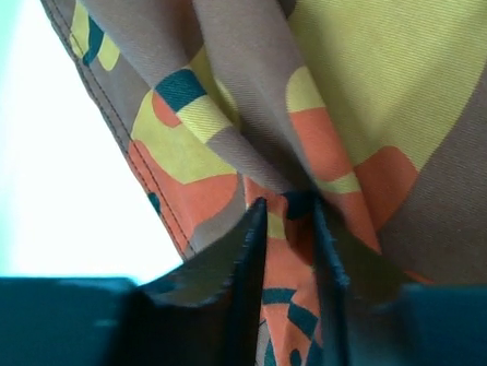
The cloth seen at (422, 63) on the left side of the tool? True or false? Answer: False.
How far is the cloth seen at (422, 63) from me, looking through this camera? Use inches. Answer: 5.0
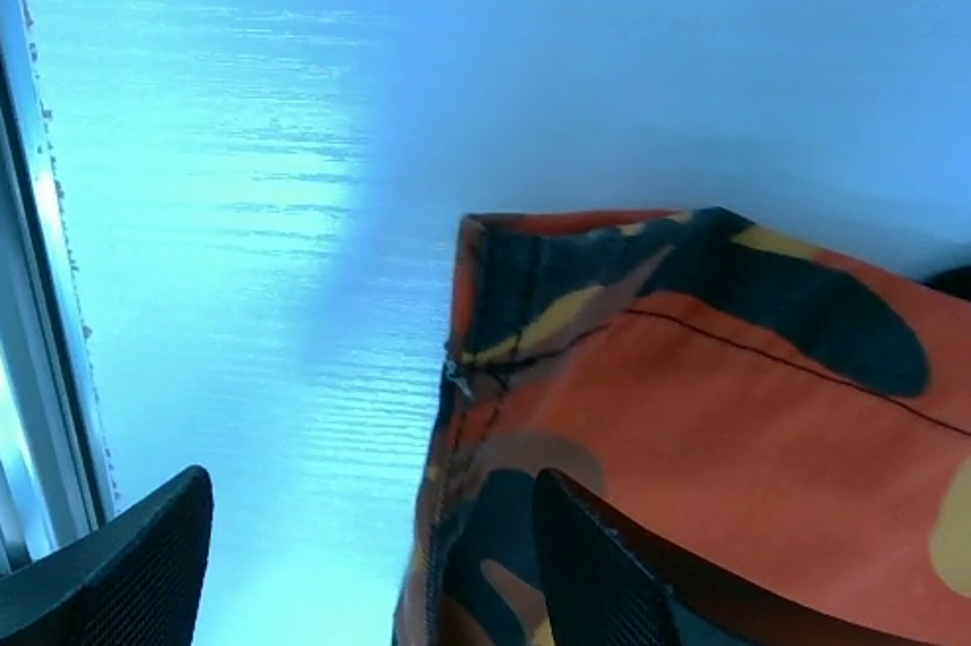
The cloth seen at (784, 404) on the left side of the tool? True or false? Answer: False.
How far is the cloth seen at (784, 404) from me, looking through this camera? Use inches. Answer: 6.1
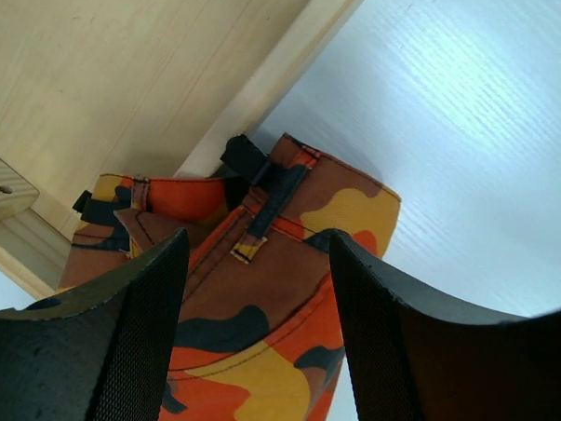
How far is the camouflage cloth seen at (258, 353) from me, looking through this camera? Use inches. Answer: 7.6
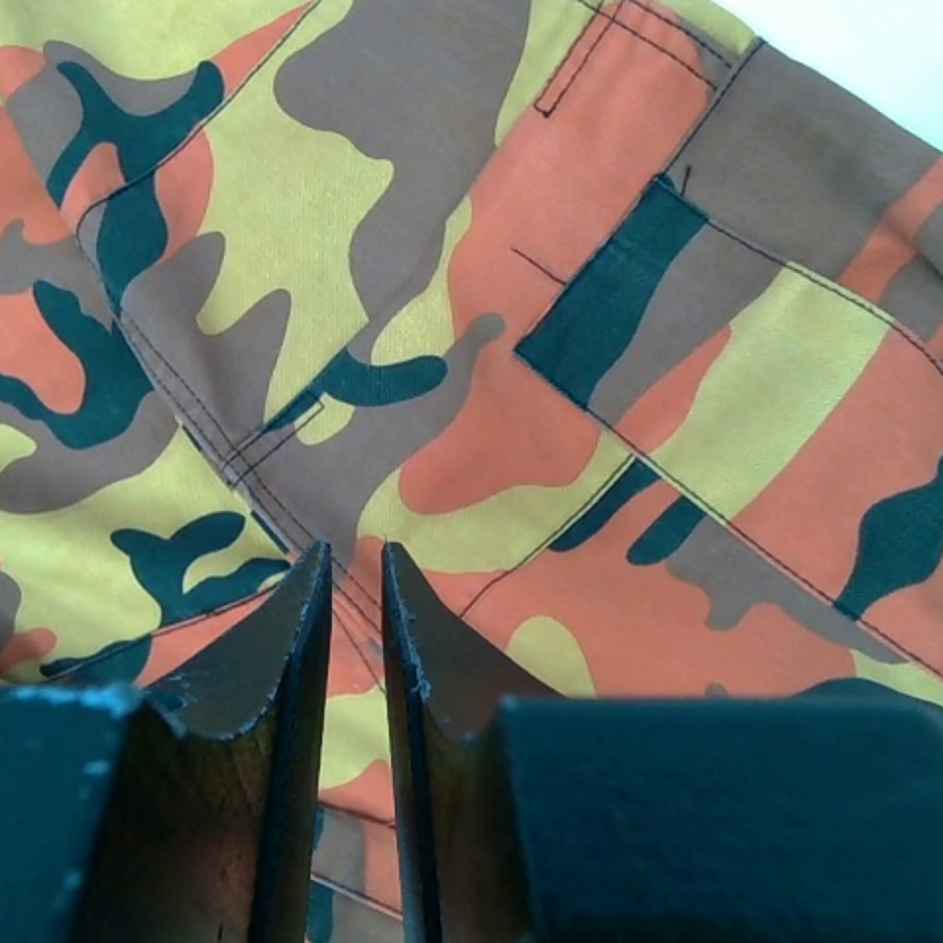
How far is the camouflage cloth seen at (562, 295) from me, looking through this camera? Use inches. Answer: 9.4
